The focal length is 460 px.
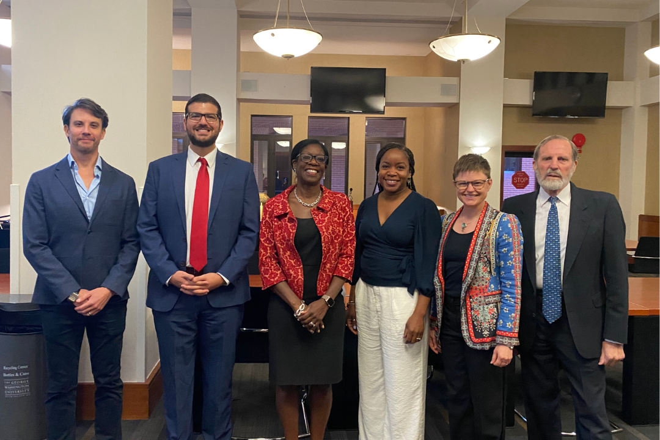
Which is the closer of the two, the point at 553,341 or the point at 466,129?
the point at 553,341

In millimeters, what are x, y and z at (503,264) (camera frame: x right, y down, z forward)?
(767, 199, 2055)

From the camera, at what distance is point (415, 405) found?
7.48 ft

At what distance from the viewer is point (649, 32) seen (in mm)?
9094

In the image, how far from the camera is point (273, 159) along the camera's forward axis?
12078 mm

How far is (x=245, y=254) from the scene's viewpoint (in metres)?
2.21

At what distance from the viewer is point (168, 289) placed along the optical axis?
2.18 metres

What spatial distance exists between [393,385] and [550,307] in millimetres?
819

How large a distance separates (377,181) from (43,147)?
212cm

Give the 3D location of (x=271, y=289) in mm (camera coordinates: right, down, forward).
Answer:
(-290, 344, 2305)

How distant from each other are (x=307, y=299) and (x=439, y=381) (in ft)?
6.49

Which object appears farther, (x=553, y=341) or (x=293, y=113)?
(x=293, y=113)

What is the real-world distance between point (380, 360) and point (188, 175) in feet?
4.33

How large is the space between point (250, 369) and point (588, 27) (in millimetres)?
9461

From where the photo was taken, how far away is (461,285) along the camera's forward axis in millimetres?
2123

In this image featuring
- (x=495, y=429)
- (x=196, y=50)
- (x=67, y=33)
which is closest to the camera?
(x=495, y=429)

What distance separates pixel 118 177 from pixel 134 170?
65cm

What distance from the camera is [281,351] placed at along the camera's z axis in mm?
2293

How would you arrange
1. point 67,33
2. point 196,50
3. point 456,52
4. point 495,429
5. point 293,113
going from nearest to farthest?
point 495,429 < point 67,33 < point 456,52 < point 196,50 < point 293,113

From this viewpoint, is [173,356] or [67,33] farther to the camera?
[67,33]

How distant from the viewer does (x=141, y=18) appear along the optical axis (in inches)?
117

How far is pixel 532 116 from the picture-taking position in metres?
9.12

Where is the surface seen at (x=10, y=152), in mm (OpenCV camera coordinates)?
(-6273, -1324, 9102)
